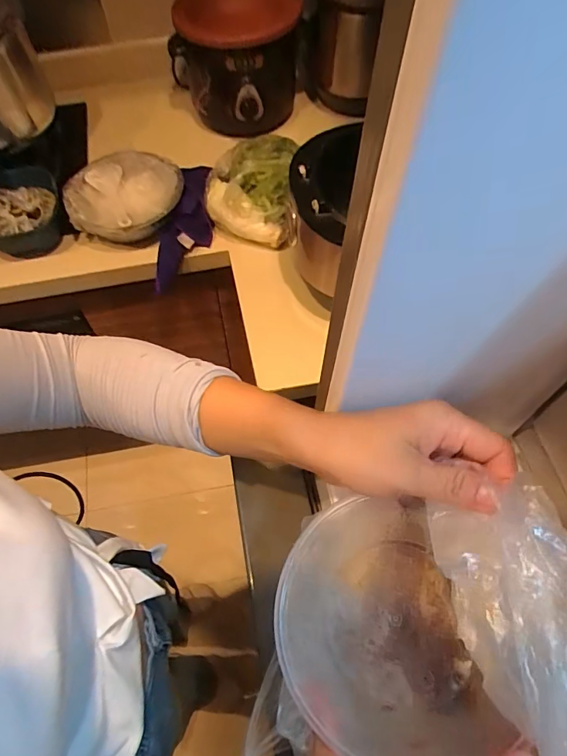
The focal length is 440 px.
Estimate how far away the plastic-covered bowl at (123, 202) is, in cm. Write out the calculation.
Opposite edges: (62, 191), (183, 191)
Physical size ~ 22.1 cm
Apparent size = 183 - 62 = 121 px
Distance = focal length * physical size / apparent size = 440 * 22.1 / 121 = 80.4 cm
